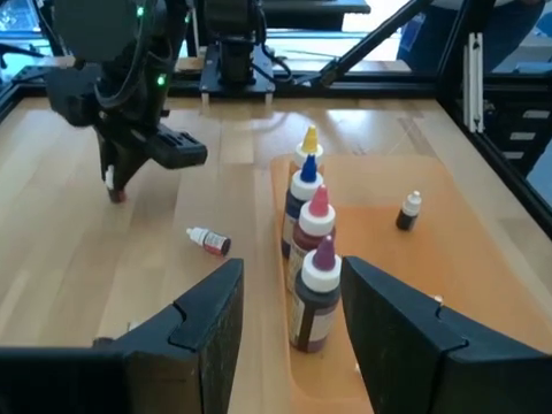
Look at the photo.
> How far is the point at (485, 340) from me, looking through this camera? A rough figure will do.
6 centimetres
> The point at (5, 290) is less than 21 centimetres from camera, true? True or false?
false
> how far away is the point at (98, 291) from the camera in this shot
A rough figure will do.
34 centimetres
> Is the camera closer to the point at (305, 236) than to the point at (31, 56)? True or false?
true
> From where this photo was taken, how far away is the point at (29, 146)? A rough figure will do.
50 centimetres
> Length of the straight line joining the point at (305, 236) and the point at (98, 291)? A rough figure will do.
20 centimetres
> please estimate depth for the point at (242, 191)
A rough figure will do.
46 centimetres
